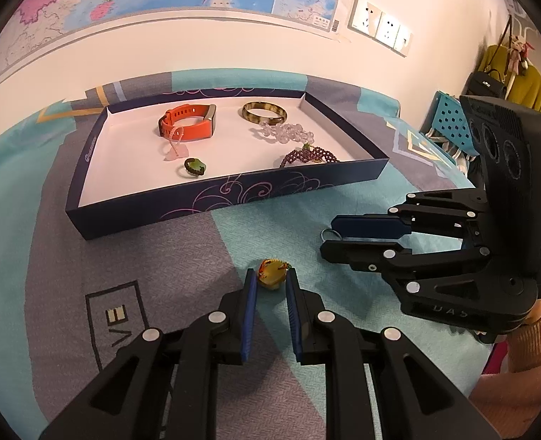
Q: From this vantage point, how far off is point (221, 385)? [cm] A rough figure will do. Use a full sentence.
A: Seen from the camera, point (221, 385) lies at a depth of 9 cm.
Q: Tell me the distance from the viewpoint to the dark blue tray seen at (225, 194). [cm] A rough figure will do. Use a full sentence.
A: The depth of the dark blue tray seen at (225, 194) is 15 cm.
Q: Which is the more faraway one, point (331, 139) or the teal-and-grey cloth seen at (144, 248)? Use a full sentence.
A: Of point (331, 139) and the teal-and-grey cloth seen at (144, 248), the one farther from the camera is point (331, 139).
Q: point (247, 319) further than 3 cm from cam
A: Yep
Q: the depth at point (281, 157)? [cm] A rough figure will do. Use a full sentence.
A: From the lens, point (281, 157) is about 22 cm away.
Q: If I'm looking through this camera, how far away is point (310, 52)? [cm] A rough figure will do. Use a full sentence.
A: Along the camera's viewing axis, point (310, 52) is 33 cm out.
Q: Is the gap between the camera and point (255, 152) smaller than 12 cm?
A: Nope
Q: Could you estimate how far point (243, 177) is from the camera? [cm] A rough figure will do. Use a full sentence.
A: From where the picture was taken, point (243, 177) is about 14 cm away.
